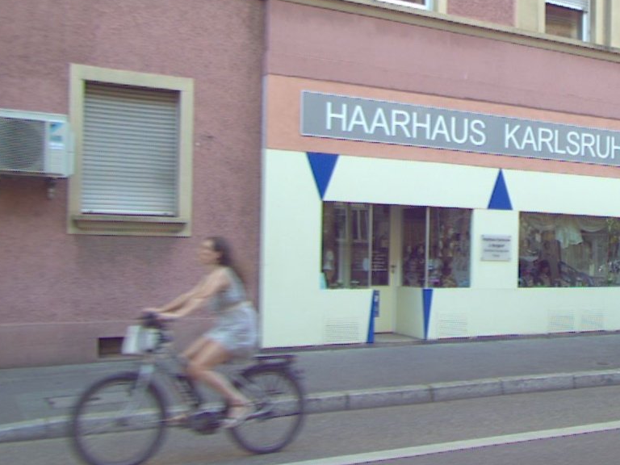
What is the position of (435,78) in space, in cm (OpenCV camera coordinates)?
(199, -231, 1233)

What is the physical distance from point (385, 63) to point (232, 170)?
2820 millimetres

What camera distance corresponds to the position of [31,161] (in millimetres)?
9717

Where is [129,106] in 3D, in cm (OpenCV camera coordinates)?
(-231, -157, 1084)

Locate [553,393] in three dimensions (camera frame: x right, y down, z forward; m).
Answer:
(2.75, 1.74, 8.66)

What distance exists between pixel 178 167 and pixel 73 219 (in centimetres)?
145

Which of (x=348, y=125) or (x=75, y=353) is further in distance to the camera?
(x=348, y=125)

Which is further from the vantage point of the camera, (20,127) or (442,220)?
(442,220)

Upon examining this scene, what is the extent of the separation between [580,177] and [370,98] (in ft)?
14.1

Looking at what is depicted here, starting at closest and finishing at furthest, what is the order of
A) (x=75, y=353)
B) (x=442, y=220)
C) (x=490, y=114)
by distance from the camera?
1. (x=75, y=353)
2. (x=490, y=114)
3. (x=442, y=220)

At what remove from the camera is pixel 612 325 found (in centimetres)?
1381

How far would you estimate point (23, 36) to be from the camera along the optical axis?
10178 millimetres

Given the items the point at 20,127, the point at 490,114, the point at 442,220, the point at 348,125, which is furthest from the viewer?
the point at 442,220

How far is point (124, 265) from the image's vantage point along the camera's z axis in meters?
10.6

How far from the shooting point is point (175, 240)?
10885 mm

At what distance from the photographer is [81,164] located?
10.6m

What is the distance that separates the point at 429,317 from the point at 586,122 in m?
4.55

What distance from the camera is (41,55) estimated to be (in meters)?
10.3

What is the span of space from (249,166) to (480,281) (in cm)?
416

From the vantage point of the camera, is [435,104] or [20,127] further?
[435,104]

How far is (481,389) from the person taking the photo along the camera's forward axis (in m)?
9.10

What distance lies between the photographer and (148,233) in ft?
35.2

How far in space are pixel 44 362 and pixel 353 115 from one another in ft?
17.1
